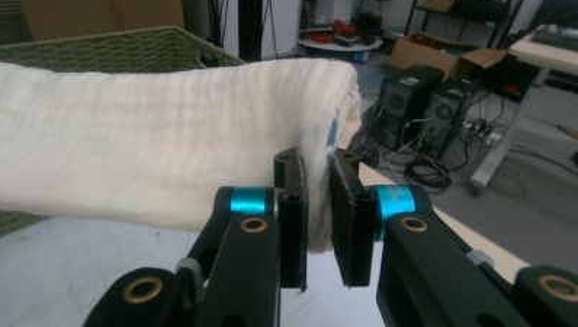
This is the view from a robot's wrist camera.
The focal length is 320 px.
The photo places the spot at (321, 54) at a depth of 113.4 in.
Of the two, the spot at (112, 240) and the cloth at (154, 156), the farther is the spot at (112, 240).
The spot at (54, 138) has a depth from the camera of 6.0 in.
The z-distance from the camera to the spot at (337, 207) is 3.6 in.
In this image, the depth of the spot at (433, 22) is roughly 118.1 in.
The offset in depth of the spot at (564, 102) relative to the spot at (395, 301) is 53.9 in.
